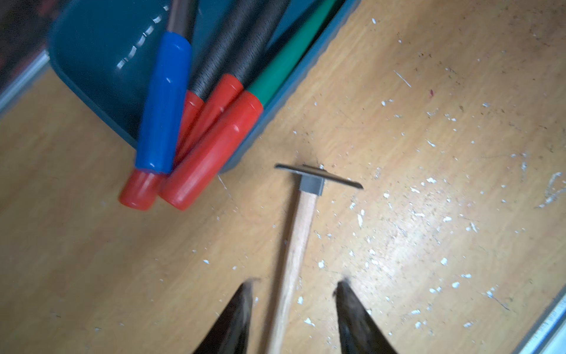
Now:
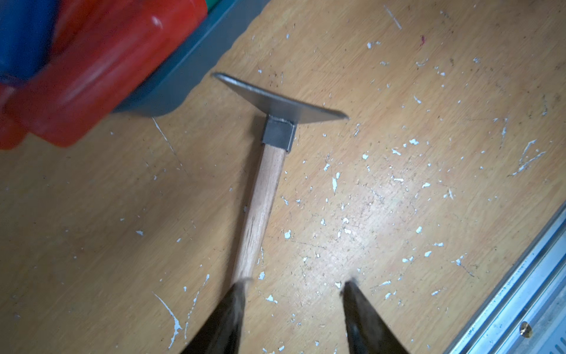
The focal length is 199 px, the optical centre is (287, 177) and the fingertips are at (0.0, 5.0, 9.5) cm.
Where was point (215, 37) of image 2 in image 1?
[266, 120]
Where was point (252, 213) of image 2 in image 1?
[292, 246]
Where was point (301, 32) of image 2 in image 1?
[326, 99]
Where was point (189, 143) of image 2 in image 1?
[242, 190]
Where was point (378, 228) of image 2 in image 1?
[404, 259]
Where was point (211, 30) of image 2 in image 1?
[265, 118]
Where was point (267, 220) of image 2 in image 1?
[304, 252]
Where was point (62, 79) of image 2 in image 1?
[187, 172]
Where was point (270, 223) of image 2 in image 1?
[307, 254]
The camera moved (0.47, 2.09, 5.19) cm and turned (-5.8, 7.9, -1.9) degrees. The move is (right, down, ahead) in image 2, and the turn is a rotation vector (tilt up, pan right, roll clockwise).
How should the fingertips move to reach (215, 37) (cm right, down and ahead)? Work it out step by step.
Same point in image 1: (266, 120)
Lens distortion: small
With the camera's turn undone = (266, 120) rotated by (5.8, -7.9, 1.9) degrees = (239, 95)
Shift in y = 95 − 37 = 58 px
Pixels from centre = 95 − 177 = -82 px
Depth = (focal length × move down − pixels from centre × move ahead) ÷ shift = (199 × 2.09 − (-82) × 5.19) ÷ 58 = (415.91 − (-425.58)) ÷ 58 = 841.49 ÷ 58 = 14.5 cm
Right of the camera ≈ -5.3 cm
Down from the camera ≈ -9.6 cm
From the fingertips = (right, down, depth) − fingertips = (-5.3, -9.6, 14.5) − (0.0, 5.0, 9.5) = (-5.3, -14.6, 5.0) cm
Would the fingertips close on that exact spot? no
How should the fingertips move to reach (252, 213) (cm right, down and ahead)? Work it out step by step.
Same point in image 1: (292, 246)
Lens distortion: small
With the camera's turn undone = (292, 246) rotated by (5.8, -7.9, 1.9) degrees = (263, 224)
Shift in x = 263 − 252 = 11 px
Pixels from centre = 263 − 287 = -24 px
Depth = (focal length × move right − pixels from centre × move ahead) ÷ shift = (199 × 0.47 − (-24) × 5.19) ÷ 11 = (93.53 − (-124.56)) ÷ 11 = 218.09 ÷ 11 = 19.8 cm
Right of the camera ≈ -3.5 cm
Down from the camera ≈ 3.3 cm
From the fingertips = (right, down, depth) − fingertips = (-3.5, 3.3, 19.8) − (0.0, 5.0, 9.5) = (-3.5, -1.7, 10.3) cm
Would the fingertips close on that exact spot? no
